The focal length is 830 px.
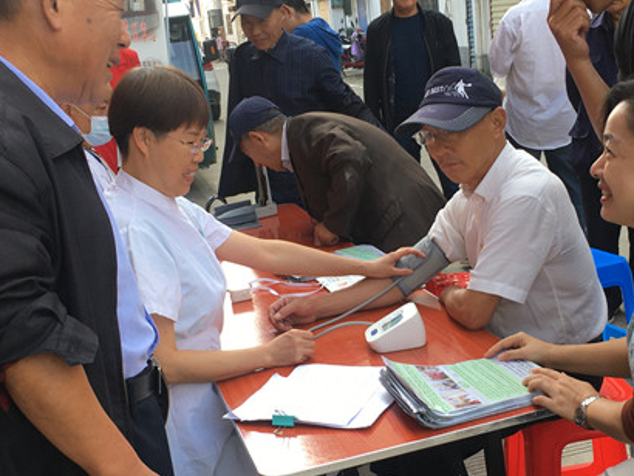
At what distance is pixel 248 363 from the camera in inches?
82.8

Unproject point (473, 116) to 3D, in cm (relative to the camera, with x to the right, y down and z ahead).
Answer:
(43, -33, 228)

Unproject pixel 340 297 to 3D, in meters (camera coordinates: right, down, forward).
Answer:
(0.07, 0.18, 2.52)

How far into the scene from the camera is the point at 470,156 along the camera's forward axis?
2.32 metres

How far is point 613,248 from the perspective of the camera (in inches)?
172

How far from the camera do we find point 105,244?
4.30 ft

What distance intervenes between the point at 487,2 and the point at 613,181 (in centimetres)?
2046

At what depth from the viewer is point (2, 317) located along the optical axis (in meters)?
1.12

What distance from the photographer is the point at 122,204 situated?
82.8 inches

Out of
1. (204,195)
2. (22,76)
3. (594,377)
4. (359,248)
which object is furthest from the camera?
(204,195)

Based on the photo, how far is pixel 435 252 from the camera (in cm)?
266

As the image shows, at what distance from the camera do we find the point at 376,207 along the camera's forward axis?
347 cm

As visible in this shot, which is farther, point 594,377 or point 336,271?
point 336,271

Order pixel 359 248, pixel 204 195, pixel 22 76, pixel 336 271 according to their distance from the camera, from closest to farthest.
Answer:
pixel 22 76 → pixel 336 271 → pixel 359 248 → pixel 204 195

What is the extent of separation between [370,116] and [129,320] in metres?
3.62

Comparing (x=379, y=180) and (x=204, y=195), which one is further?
(x=204, y=195)

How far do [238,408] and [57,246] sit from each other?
0.77 meters

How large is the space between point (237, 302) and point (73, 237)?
5.33 ft

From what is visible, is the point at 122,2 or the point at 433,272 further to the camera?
the point at 433,272

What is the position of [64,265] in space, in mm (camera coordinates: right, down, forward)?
(-373, 42, 1251)

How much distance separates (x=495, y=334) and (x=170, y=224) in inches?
37.7

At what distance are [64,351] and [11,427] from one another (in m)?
0.19

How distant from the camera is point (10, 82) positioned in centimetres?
128
